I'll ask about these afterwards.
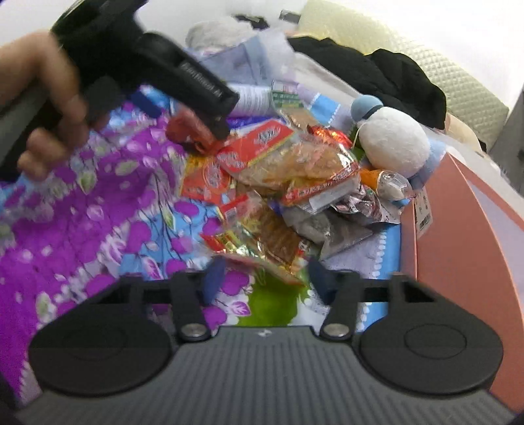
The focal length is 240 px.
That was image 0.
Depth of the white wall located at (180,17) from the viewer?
Roughly 1071 millimetres.
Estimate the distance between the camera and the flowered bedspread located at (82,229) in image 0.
Roughly 155 millimetres.
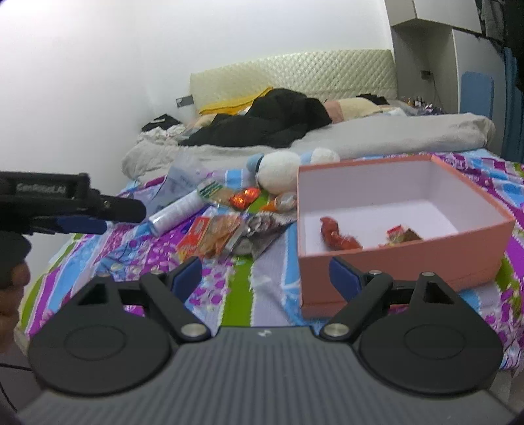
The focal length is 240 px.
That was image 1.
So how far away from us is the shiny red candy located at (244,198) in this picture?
Roughly 655 millimetres.
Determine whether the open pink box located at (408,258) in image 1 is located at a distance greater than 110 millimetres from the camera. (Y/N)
Y.
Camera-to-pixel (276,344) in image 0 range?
Roughly 51 millimetres.
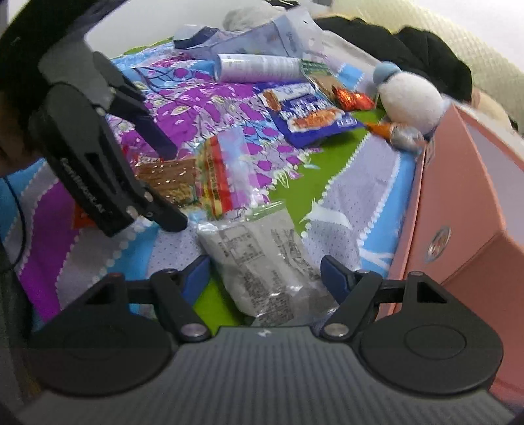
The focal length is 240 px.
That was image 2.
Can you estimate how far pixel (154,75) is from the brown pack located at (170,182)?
Roughly 252 millimetres.
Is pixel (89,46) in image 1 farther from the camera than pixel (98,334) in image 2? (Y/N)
Y.
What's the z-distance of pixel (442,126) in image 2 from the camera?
Roughly 257 millimetres.
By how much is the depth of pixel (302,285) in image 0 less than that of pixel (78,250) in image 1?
342 millimetres.
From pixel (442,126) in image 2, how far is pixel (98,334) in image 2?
Roughly 383 millimetres.
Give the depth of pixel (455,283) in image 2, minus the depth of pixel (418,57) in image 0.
-1177 millimetres.
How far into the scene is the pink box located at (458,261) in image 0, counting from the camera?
Roughly 136 millimetres.
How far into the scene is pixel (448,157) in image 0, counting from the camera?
Roughly 236 millimetres.
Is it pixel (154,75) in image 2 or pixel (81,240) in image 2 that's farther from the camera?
Pixel (154,75) in image 2.
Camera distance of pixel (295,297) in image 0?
Roughly 175 millimetres.
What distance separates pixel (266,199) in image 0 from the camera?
Roughly 246 millimetres.
